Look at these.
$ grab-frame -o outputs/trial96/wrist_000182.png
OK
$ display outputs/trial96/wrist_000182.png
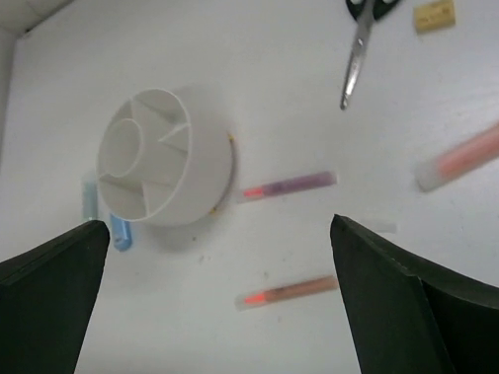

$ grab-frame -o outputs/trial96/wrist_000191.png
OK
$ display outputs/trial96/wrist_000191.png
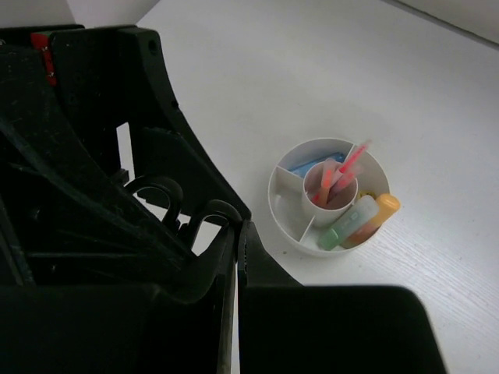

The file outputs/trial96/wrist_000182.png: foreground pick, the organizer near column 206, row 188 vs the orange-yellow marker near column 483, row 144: orange-yellow marker
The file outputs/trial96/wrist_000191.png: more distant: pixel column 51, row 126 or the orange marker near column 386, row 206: orange marker near column 386, row 206
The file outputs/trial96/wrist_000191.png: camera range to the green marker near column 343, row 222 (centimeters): 36.2
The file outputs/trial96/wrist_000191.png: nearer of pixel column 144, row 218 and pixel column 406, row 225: pixel column 144, row 218
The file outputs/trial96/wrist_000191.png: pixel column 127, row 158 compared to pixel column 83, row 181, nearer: pixel column 83, row 181
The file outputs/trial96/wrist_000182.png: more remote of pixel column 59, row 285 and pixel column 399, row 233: pixel column 399, row 233
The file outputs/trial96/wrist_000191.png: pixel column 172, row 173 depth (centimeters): 18.2
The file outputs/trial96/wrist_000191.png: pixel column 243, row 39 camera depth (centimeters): 58.8
